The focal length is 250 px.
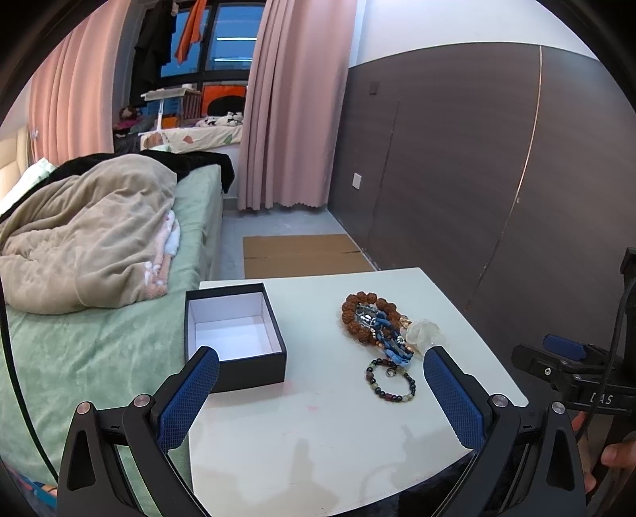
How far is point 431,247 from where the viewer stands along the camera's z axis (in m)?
0.906

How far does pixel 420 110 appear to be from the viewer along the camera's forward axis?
82.3cm

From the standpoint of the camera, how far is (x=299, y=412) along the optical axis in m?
0.236

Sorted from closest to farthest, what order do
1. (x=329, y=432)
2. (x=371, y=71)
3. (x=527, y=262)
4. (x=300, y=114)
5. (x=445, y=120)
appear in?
1. (x=329, y=432)
2. (x=527, y=262)
3. (x=445, y=120)
4. (x=371, y=71)
5. (x=300, y=114)

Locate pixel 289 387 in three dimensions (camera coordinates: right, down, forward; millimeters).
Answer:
(-35, 128, 260)

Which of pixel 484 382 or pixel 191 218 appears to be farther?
pixel 191 218

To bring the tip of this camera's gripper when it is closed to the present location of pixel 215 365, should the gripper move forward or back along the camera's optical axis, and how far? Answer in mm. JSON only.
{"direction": "back", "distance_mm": 33}

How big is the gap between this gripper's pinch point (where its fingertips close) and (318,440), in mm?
156

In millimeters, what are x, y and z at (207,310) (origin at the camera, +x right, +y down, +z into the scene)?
(-150, 45, 302)

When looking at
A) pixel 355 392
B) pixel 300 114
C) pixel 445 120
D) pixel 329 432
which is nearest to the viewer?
pixel 329 432

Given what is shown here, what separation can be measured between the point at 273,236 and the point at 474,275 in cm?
115.2

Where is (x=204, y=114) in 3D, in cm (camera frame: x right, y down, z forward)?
(-111.9, -157.1, 179.5)

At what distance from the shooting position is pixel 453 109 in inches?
26.00

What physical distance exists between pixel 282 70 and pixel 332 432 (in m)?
1.748

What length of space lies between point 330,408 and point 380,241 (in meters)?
1.121

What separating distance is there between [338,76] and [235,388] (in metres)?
1.803

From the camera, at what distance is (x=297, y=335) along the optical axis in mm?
328

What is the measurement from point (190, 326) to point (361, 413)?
22.5 centimetres

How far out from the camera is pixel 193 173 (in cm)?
98.5

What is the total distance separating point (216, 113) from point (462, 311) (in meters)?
1.986

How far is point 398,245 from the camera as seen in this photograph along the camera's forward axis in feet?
3.676

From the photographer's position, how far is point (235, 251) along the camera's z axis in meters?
1.295

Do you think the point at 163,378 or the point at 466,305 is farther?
the point at 466,305

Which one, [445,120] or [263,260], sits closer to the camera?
[445,120]

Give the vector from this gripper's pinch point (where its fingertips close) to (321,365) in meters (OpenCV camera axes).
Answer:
(0.003, 0.076, 0.162)

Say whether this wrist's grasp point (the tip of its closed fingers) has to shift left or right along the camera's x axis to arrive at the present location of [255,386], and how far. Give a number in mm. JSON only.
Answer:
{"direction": "left", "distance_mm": 72}

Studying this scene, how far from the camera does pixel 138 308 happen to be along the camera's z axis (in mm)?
310
